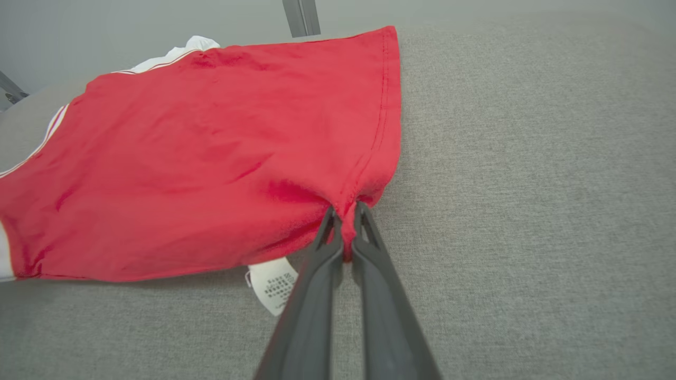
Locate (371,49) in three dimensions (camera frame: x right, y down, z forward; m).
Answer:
(0.039, -0.159, 0.296)

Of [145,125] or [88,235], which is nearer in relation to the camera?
[88,235]

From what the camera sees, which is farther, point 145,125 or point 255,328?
point 145,125

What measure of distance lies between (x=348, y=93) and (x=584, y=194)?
198 millimetres

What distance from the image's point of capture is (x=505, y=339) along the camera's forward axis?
13.6 cm

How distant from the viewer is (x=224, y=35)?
66.4cm

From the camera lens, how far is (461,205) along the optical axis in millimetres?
177

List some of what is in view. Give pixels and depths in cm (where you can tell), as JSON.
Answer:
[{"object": "white care label", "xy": [272, 285]}, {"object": "garment", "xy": [211, 158], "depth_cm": 22.2}]

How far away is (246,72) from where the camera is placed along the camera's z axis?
305 millimetres

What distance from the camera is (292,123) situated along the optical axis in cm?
23.1

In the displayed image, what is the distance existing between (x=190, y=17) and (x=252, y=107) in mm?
583

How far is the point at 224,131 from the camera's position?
24.1 centimetres

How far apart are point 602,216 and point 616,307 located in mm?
57

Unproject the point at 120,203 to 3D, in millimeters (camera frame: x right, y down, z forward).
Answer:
(-175, 12, 206)

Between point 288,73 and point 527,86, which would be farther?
point 288,73

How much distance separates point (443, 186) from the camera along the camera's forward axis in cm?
18.7

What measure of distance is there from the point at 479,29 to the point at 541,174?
0.235 meters

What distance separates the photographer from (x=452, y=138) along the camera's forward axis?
210mm
